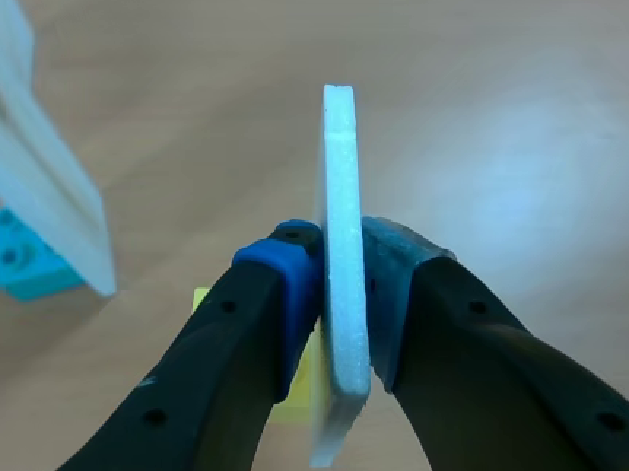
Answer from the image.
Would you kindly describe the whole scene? A black gripper with blue-tipped fingers is holding a thin, pale blue slab upright above a plain brownish-grey surface. Something yellow-green is partly hidden behind the gripper, and a pale panel and a bright cyan piece are at the left edge. The background is slightly blurred, with a bluish sheen on the right.
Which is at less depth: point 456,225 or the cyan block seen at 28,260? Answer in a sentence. I'd say the cyan block seen at 28,260.
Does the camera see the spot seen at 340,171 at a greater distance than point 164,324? No
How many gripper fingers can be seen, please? Two fingers
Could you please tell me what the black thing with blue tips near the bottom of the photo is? A two-fingered gripper
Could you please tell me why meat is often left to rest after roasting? Resting helps the meat keep more of its juices when it is carved.
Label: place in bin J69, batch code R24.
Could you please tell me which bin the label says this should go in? The label says it should go in bin J69.
